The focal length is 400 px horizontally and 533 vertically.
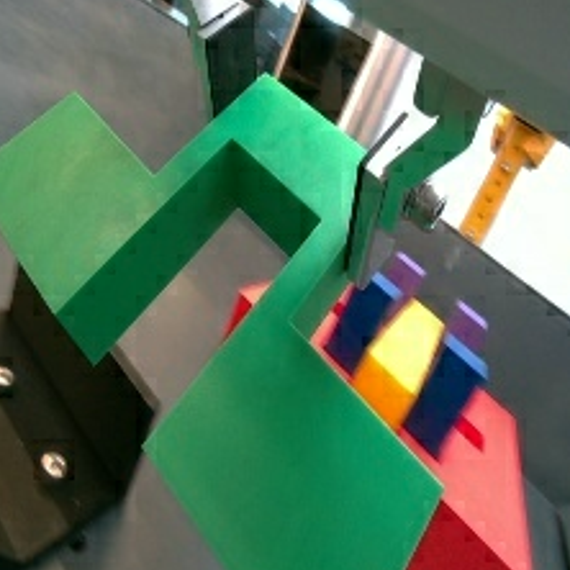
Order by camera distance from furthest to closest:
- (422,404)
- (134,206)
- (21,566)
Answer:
(422,404), (21,566), (134,206)

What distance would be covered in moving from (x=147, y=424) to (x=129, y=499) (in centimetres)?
4.1

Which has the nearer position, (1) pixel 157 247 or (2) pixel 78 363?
(1) pixel 157 247

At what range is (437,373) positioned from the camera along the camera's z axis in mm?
281

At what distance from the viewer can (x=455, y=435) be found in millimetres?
330

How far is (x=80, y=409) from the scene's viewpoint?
0.209 m

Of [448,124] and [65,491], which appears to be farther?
[65,491]

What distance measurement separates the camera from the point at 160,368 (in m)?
0.289

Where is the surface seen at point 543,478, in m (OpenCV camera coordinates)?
(0.306, 0.173, 0.484)

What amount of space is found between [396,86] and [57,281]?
590mm

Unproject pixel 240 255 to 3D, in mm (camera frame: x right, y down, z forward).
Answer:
(-58, -29, 516)

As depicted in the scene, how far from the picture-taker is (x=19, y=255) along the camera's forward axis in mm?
125

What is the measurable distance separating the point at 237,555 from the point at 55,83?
0.434m

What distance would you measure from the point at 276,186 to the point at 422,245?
44.2 cm

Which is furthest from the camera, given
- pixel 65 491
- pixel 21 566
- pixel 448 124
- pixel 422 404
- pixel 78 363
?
pixel 422 404

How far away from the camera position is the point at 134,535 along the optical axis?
19.5 cm

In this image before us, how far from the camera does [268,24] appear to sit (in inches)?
118.85

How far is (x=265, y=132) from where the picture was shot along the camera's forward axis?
14.7 centimetres

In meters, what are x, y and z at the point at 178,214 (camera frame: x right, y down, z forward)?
(-0.038, -0.019, 0.140)

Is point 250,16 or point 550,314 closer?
point 250,16

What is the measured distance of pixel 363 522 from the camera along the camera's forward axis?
9.6cm

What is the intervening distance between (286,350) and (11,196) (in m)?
0.104

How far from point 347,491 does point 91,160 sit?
0.389 ft
